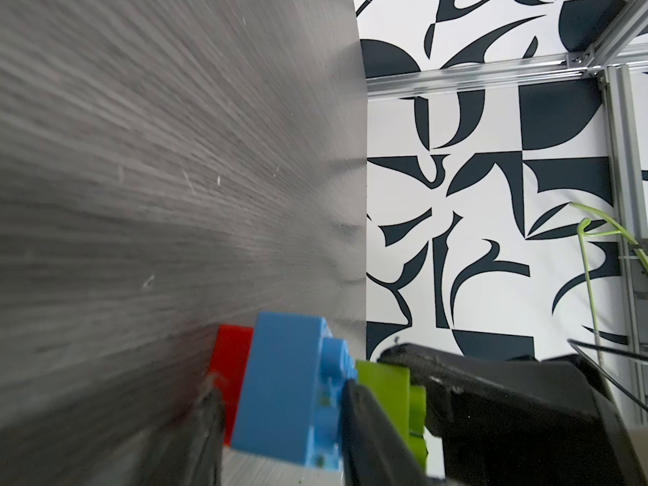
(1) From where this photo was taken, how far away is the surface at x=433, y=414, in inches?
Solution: Approximately 6.7 inches.
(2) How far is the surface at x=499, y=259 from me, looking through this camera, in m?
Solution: Roughly 0.705 meters.
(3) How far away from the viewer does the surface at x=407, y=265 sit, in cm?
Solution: Looks like 73.5 centimeters.
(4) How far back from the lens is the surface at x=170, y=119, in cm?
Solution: 7.7 centimeters or so.
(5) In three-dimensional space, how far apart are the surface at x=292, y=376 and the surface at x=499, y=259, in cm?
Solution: About 70.1 centimeters.
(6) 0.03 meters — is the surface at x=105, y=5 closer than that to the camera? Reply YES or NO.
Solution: NO.
